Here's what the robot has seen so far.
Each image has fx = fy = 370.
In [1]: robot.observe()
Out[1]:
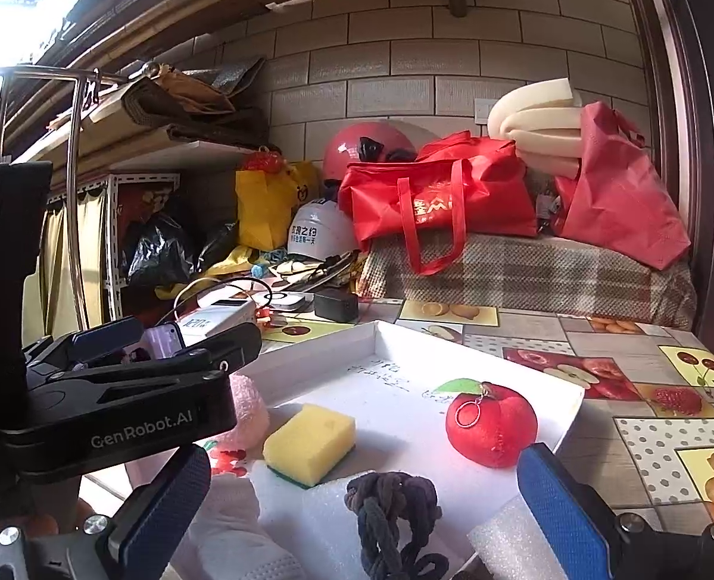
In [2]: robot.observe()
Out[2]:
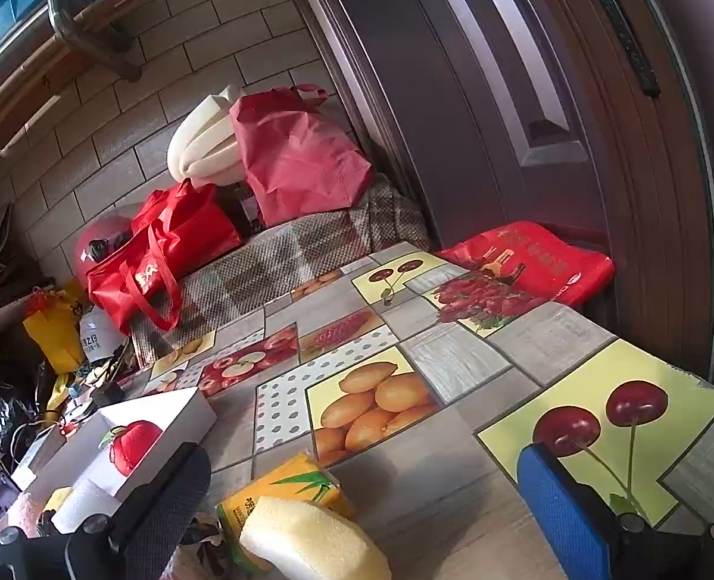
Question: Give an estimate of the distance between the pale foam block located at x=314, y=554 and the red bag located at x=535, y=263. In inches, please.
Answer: Estimated: 24.6 in.

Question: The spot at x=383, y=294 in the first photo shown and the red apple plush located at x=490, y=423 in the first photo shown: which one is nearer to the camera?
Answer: It's the red apple plush located at x=490, y=423 in the first photo shown.

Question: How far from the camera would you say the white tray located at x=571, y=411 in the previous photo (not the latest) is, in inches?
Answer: Maybe 9.6 in.

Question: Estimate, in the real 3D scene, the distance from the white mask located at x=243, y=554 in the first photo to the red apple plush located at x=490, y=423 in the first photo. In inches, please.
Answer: Close to 6.8 in.

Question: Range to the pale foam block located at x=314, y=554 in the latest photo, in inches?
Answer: 4.3 in or so.

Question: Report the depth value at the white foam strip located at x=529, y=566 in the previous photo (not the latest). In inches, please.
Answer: Approximately 4.0 in.

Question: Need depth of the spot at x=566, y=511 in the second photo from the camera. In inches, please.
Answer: The camera is 2.7 in from the spot at x=566, y=511 in the second photo.

